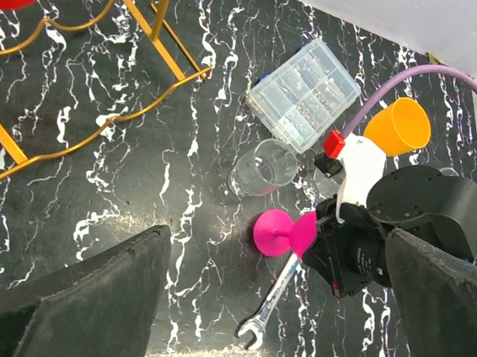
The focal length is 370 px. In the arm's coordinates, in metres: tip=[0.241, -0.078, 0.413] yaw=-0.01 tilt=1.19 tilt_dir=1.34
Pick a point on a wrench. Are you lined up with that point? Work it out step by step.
Wrench: pixel (255, 325)
Going straight down, the gripper lands at: (136, 270)
Error right in the picture ≈ 0.177 m
Error up in the picture ≈ -0.076 m
Picture right, in the arm's axes = (cos(yaw), sin(yaw)) = (cos(-0.01), sin(-0.01)) = (1.000, -0.010)
Picture up, in the arm's axes = (-sin(yaw), cos(yaw)) = (0.010, 1.000)
Move = error right × picture right + error up × picture up = 0.177 × (1.000, -0.010) + (-0.076) × (0.010, 1.000) = (0.176, -0.078) m
New position = tip + move = (0.241, -0.078) + (0.176, -0.078) = (0.417, -0.156) m
Distance to move = √(0.176² + (-0.078)²) = 0.193 m
Lined up (within 0.02 m)? 0.193 ≥ 0.02, so no
